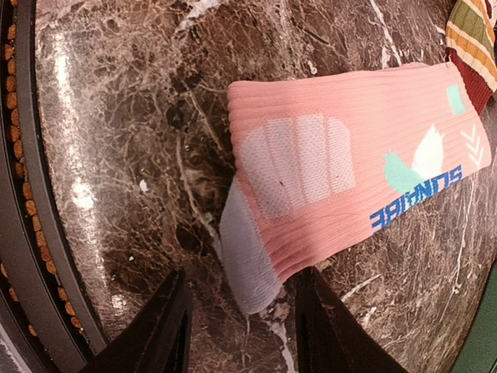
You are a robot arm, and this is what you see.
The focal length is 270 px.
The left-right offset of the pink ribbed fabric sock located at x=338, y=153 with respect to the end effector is 4.4 centimetres right.
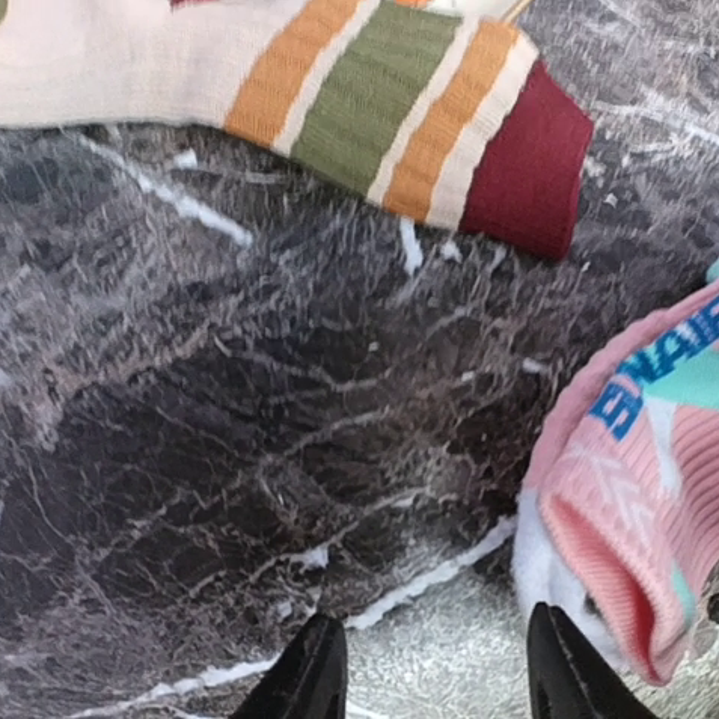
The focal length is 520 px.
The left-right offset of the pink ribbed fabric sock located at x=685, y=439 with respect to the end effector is 8.5 centimetres right.
